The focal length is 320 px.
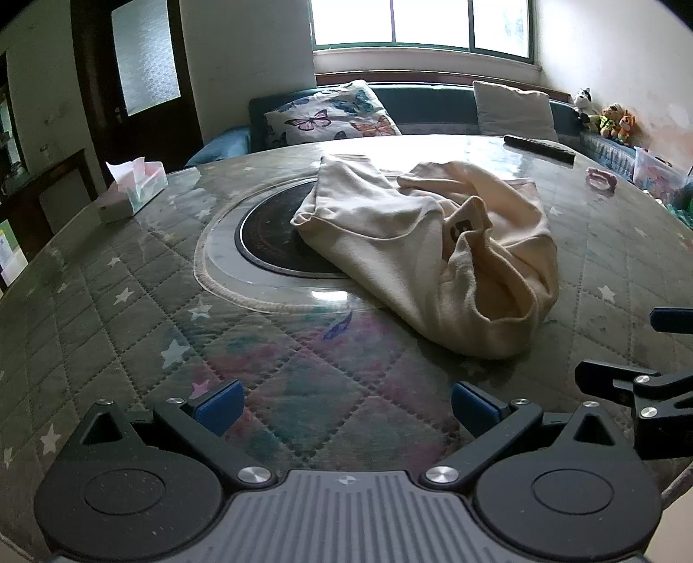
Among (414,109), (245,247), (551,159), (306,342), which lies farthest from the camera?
(414,109)

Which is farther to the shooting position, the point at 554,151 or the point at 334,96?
the point at 334,96

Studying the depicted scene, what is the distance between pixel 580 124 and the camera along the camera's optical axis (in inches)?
62.96

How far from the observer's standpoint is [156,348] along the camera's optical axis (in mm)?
207

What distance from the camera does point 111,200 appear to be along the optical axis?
39.5 cm

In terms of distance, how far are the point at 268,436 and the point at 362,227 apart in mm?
176

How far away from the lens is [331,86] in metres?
1.586

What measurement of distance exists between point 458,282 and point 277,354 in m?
0.114

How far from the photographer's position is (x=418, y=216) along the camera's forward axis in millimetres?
230

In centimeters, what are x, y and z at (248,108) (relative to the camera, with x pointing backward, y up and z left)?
(-164.4, 119.9, 61.6)

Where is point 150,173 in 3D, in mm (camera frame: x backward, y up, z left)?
(-450, 229, 346)

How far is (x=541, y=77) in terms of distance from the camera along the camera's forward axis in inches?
78.88

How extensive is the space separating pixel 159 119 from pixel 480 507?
2500 mm

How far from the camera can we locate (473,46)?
6.433 feet

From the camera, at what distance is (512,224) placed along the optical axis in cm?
24.4

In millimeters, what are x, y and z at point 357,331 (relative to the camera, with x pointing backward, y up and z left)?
(-201, -17, -5)

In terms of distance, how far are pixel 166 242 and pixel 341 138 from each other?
130.0 cm

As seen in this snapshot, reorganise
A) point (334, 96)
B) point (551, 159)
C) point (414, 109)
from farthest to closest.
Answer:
point (414, 109) → point (334, 96) → point (551, 159)

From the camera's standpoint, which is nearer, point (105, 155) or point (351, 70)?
point (105, 155)

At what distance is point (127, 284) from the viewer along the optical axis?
0.905ft

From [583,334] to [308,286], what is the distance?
0.207 m

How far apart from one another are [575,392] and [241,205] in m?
0.407

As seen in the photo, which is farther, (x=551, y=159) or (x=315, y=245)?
(x=551, y=159)
